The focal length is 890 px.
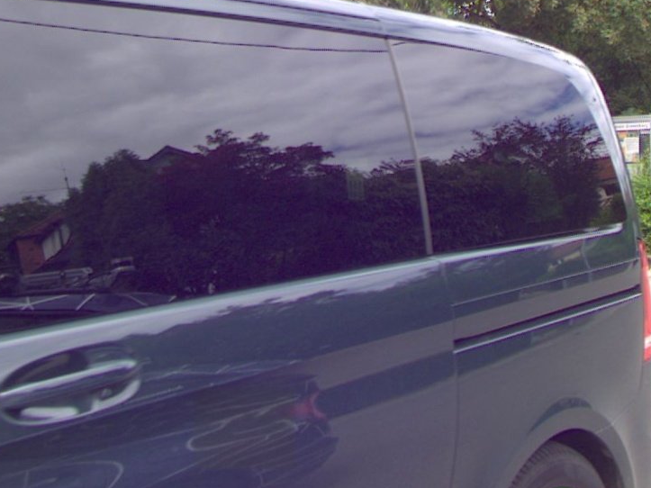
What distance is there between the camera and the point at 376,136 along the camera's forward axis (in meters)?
2.06

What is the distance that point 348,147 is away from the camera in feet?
6.62

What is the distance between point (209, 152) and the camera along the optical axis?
176 cm

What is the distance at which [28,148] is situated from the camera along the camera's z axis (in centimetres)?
152

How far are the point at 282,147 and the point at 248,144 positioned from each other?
0.08 meters

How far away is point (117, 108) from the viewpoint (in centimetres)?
174

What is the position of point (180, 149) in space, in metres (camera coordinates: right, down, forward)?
(-0.29, -0.18, 1.72)

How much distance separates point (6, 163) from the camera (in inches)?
60.2

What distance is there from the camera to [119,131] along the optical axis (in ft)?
5.37

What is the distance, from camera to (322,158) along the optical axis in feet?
6.63

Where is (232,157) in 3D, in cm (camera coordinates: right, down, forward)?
(-21, -19, 195)

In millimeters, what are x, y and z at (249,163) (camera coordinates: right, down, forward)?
(-175, -176, 1997)

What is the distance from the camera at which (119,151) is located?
5.33 feet
